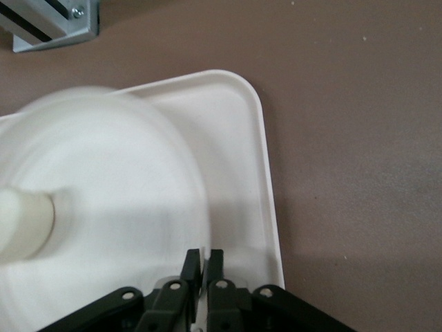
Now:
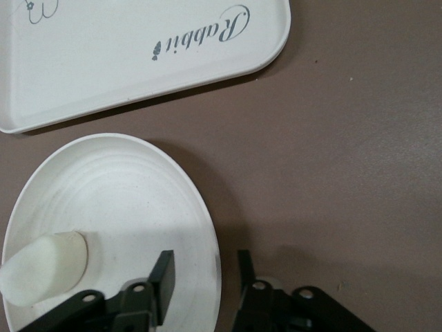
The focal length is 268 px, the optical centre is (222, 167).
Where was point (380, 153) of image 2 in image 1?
out of view
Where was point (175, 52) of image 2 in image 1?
out of view
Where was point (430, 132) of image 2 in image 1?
out of view
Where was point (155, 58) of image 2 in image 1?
out of view
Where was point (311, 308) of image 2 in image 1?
on the gripper
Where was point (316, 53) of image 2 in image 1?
out of view
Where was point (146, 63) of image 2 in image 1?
out of view
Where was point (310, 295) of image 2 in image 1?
on the gripper
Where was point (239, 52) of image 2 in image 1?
out of view
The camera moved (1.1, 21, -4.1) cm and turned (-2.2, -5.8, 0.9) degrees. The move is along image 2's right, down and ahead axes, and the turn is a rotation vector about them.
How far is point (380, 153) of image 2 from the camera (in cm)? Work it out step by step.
Same point in image 1: out of view, so can't triangulate
Depth ≈ 16.5 cm
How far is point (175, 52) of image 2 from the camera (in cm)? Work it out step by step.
Same point in image 1: out of view, so can't triangulate
Depth ≈ 22.0 cm
